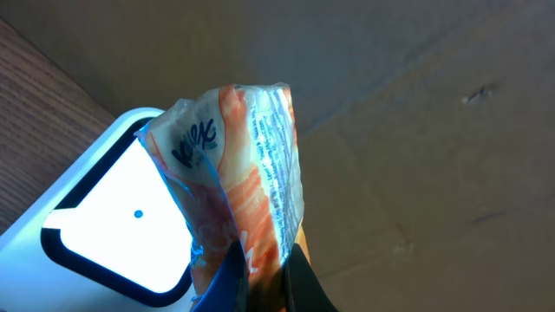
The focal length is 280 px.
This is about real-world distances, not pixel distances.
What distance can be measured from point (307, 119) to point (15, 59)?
22.5 centimetres

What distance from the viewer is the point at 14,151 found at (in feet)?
0.593

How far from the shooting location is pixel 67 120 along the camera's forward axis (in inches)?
8.43

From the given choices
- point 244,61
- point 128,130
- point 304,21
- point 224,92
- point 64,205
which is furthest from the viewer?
point 244,61

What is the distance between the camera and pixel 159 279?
0.138 m

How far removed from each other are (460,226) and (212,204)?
0.731ft

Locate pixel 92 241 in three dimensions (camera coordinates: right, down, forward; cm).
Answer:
(-8.2, 3.9, 12.6)

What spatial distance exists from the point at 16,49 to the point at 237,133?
249mm

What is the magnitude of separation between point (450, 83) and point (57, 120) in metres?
0.273

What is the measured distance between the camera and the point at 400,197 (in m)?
0.222

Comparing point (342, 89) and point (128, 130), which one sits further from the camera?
point (342, 89)

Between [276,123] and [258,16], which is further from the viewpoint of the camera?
[258,16]

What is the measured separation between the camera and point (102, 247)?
12.7 centimetres

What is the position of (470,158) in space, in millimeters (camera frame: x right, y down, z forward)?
(134, 2, 191)

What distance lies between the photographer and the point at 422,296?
27.8cm

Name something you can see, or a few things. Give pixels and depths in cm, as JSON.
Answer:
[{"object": "orange packet", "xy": [247, 156], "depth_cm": 7.3}, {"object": "white scanner", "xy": [105, 217], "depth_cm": 13.1}]

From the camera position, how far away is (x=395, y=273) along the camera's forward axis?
0.270 meters

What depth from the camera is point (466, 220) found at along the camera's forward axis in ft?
0.717
